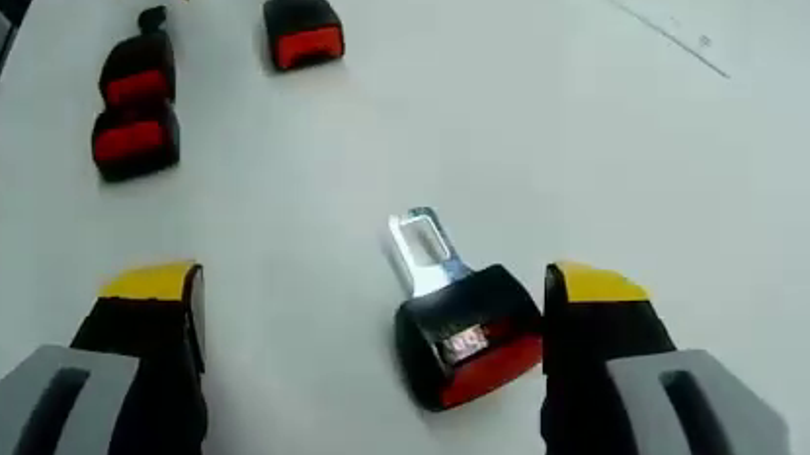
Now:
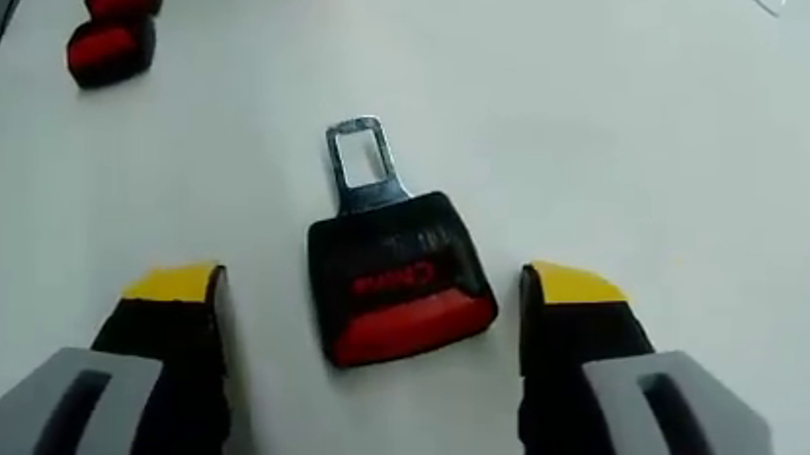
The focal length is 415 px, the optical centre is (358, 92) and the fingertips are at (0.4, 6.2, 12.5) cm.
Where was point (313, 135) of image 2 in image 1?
[363, 225]
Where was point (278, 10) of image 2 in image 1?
[299, 104]
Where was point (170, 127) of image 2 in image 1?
[214, 222]
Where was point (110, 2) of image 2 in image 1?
[127, 91]
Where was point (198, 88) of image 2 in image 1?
[235, 182]
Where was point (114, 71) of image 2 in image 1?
[142, 165]
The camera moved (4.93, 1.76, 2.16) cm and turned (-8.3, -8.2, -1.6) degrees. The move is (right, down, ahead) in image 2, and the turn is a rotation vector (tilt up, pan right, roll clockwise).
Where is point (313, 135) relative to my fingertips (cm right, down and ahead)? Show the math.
Match in image 1: (363, 225)
Lens distortion: small
Corrected for the turn = (363, 225) rotated by (8.3, 8.2, 1.6) degrees = (419, 163)
Shift in x = 419 - 313 = 106 px
Pixels from centre = 419 - 358 = 61 px
Depth = (focal length · move right - pixels from centre · move ahead) / shift = (415 · 4.93 - 61 · 2.16) / 106 = (2045.95 - 131.76) / 106 = 1914.19 / 106 = 18.1 cm
Right of the camera = (x - centre x) · depth / focal length = (313 - 358) · 18.1 / 415 = -2.0 cm
Down from the camera = (y - centre y) · depth / focal length = (135 - 92) · 18.1 / 415 = 1.9 cm
From the fingertips = (right, down, depth) - fingertips = (-2.0, 1.9, 18.1) - (0.4, 6.2, 12.5) = (-2.4, -4.3, 5.6) cm
Between the fingers? no
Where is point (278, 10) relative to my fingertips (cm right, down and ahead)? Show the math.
Match in image 1: (299, 104)
Lens distortion: small
Corrected for the turn = (299, 104) rotated by (8.3, 8.2, 1.6) degrees = (359, 43)
Shift in x = 359 - 278 = 81 px
Pixels from centre = 359 - 358 = 1 px
Depth = (focal length · move right - pixels from centre · move ahead) / shift = (415 · 4.93 - 1 · 2.16) / 81 = (2045.95 - 2.16) / 81 = 2043.79 / 81 = 25.2 cm
Right of the camera ≈ -5.1 cm
Down from the camera ≈ -5.2 cm
From the fingertips = (right, down, depth) - fingertips = (-5.1, -5.2, 25.2) - (0.4, 6.2, 12.5) = (-5.5, -11.4, 12.7) cm
Between the fingers? no
